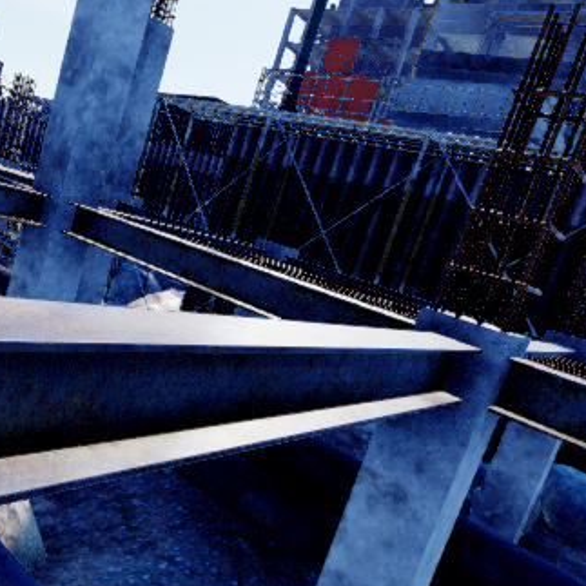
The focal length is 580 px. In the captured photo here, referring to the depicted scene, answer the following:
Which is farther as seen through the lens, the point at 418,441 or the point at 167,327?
the point at 418,441

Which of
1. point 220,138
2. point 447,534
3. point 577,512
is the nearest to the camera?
point 447,534

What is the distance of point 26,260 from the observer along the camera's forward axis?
6773 millimetres

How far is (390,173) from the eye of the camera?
14.8 meters

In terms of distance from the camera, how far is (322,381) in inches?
103

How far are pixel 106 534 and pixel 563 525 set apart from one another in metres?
7.57

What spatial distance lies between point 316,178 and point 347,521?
12247 millimetres

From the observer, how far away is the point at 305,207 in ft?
51.9

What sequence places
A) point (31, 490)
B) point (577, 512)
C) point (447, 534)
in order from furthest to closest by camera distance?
1. point (577, 512)
2. point (447, 534)
3. point (31, 490)

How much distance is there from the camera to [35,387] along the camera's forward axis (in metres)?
1.31

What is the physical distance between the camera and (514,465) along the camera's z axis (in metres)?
8.71

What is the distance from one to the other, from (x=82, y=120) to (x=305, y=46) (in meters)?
12.0

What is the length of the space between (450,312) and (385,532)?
1673mm

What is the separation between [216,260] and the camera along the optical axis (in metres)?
5.62

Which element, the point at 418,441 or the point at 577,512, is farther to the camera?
the point at 577,512

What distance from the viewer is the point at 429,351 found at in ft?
10.5

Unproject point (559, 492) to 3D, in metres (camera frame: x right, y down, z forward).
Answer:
(4.35, 3.39, 10.73)

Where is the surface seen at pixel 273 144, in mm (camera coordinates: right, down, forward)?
(-677, -4130, 16575)

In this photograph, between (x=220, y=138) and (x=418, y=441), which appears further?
(x=220, y=138)

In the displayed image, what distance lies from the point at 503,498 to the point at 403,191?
25.8ft

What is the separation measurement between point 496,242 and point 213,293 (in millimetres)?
9611

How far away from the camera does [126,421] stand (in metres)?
1.63

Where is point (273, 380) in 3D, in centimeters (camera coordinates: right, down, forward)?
(-9, 34, 226)
